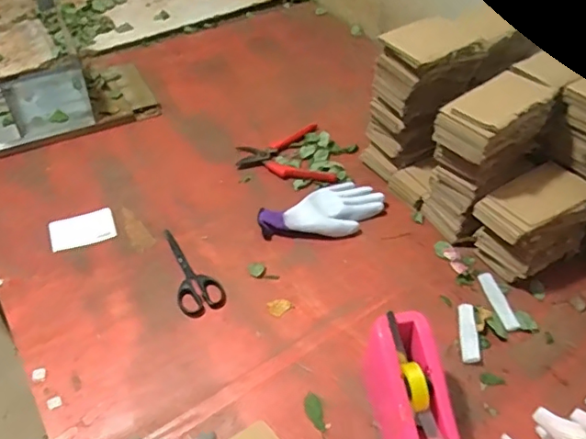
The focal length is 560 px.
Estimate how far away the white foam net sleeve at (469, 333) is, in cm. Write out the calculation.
Opposite edges: (464, 303), (472, 363)
True size across the view ≈ 8.2 cm
Size in the image = √((472 − 464)² + (363 − 303)²) = 61 px
Depth = focal length × true size / size in the image = 560 × 8.2 / 61 = 75.3 cm
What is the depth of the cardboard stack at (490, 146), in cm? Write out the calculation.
Opposite edges: (549, 87), (425, 218)
True size across the view ≈ 27.0 cm
Size in the image = √((549 − 425)² + (218 − 87)²) = 180 px
Depth = focal length × true size / size in the image = 560 × 27.0 / 180 = 84.0 cm
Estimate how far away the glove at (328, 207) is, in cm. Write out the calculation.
Opposite edges: (261, 229), (385, 198)
True size across the view ≈ 20.4 cm
Size in the image = √((385 − 261)² + (229 − 198)²) = 128 px
Depth = focal length × true size / size in the image = 560 × 20.4 / 128 = 89.2 cm
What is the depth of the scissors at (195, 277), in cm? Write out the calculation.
Opposite edges: (164, 234), (226, 298)
True size across the view ≈ 13.1 cm
Size in the image = √((226 − 164)² + (298 − 234)²) = 89 px
Depth = focal length × true size / size in the image = 560 × 13.1 / 89 = 82.4 cm
